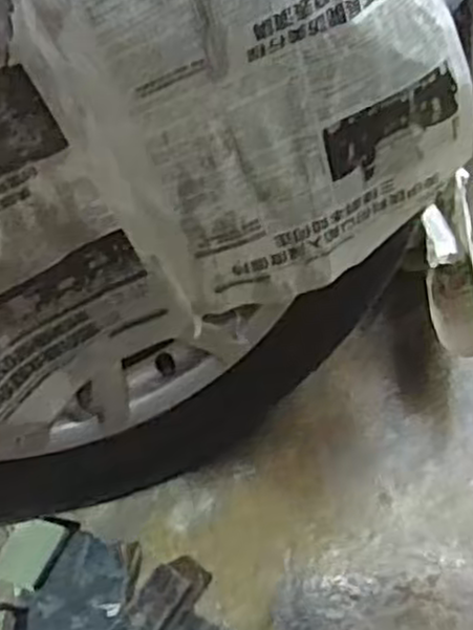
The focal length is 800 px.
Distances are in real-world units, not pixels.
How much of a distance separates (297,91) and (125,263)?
8.77 inches

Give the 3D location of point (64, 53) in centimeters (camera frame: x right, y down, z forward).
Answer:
(-11.1, -16.9, 49.9)

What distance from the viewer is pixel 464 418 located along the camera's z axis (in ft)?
3.48

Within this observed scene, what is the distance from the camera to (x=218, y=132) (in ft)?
2.04

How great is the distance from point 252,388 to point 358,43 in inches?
19.56

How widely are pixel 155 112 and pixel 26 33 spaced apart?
0.13 metres

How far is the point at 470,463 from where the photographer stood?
100.4 cm

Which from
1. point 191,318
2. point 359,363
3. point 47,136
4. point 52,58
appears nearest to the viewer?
point 52,58

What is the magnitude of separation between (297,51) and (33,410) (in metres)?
0.44

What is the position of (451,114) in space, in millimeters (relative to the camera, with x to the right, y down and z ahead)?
(197, -184, 712)

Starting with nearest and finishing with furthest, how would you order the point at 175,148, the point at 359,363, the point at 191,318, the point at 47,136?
the point at 47,136 → the point at 175,148 → the point at 191,318 → the point at 359,363

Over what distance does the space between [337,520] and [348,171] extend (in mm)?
458

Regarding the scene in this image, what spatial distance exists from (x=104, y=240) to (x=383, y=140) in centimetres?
26.2

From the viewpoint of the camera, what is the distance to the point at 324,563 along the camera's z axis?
959 millimetres

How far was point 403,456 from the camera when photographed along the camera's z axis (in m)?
1.03

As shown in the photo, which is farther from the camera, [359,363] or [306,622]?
[359,363]

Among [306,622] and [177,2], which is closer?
[177,2]

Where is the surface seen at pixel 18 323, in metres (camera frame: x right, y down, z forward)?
(-0.194, 0.005, 0.724)

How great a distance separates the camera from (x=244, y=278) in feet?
2.58

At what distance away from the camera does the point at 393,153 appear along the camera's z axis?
71.8 cm

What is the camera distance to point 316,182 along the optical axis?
70.3 centimetres

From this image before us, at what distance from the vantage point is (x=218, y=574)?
97.1cm

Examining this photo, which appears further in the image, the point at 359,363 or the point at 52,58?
the point at 359,363
